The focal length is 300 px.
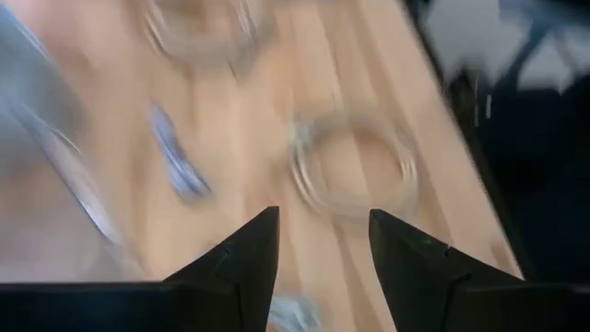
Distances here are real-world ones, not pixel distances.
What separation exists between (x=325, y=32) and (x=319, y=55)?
0.050m

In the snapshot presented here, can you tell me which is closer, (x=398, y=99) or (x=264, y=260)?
(x=264, y=260)

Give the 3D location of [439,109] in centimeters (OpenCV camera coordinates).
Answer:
(21.0, -8.8, 44.1)

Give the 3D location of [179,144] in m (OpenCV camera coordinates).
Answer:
(-0.140, -0.029, 0.353)

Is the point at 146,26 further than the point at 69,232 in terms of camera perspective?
Yes

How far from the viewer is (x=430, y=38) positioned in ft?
1.628

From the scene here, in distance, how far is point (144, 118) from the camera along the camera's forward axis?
36.1cm

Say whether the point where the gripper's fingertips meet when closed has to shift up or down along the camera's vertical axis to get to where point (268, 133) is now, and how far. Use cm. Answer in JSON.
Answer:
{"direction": "up", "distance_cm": 6.4}

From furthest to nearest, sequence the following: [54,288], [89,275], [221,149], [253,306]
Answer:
[221,149] → [89,275] → [253,306] → [54,288]

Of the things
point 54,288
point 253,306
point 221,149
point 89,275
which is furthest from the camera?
point 221,149

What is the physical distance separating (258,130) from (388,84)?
21.3cm

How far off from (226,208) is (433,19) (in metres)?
0.476

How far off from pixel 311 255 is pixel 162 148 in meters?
0.211

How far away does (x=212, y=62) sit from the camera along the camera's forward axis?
1.348 feet

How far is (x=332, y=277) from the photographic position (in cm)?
31.6

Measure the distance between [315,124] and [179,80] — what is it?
190mm

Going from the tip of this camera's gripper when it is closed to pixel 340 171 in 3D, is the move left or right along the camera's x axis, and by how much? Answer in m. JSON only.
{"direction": "right", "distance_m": 0.043}

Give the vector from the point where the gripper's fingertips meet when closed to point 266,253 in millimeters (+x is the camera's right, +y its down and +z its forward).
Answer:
(-19, 5, -26)

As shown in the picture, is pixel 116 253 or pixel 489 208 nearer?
pixel 116 253

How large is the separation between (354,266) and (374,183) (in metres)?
0.106

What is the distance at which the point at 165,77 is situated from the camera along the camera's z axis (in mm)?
392

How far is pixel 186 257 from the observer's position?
0.987ft

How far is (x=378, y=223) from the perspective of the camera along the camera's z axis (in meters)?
0.094

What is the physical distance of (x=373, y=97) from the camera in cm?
43.3

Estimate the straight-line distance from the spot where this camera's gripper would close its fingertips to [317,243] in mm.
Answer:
228

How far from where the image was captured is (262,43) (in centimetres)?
43.6

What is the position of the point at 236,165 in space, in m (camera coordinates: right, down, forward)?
(-0.072, -0.004, 0.354)
